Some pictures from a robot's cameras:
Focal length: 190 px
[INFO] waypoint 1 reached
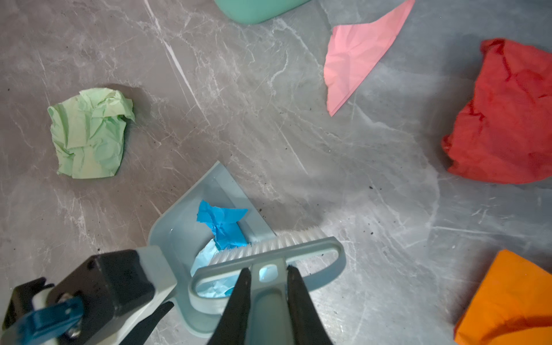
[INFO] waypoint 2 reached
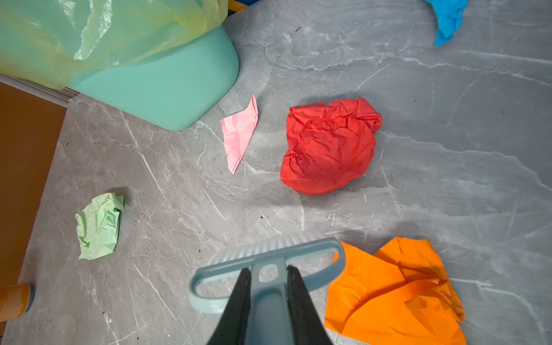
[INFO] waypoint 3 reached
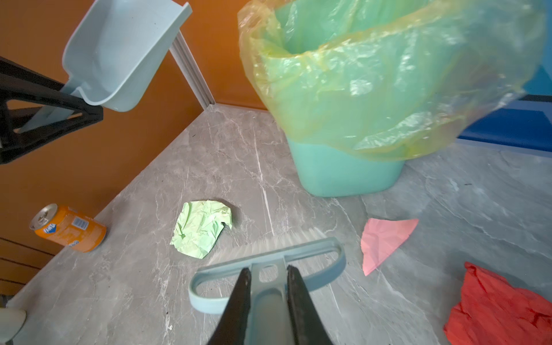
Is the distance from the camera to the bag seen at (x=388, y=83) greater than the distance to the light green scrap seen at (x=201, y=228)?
No.

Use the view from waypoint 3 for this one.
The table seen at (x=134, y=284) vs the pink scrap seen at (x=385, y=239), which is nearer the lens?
The pink scrap is closer.

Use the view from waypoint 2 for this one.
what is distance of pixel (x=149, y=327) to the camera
Roughly 28.5 centimeters from the viewpoint.

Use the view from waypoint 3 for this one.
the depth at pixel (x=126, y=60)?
I'd say 19.4 centimeters.

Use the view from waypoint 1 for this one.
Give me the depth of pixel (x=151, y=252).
About 12.2 centimeters.

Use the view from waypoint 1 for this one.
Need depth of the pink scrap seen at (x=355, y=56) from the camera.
Depth: 19.7 centimeters.

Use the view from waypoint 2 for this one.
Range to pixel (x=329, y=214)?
It's 21.9 centimeters away.

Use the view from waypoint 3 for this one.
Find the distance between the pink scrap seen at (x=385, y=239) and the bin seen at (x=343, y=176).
Roughly 11.1 centimeters.

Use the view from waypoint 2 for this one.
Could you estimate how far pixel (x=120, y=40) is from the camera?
Pixel (x=120, y=40) sits about 17.2 centimeters away.

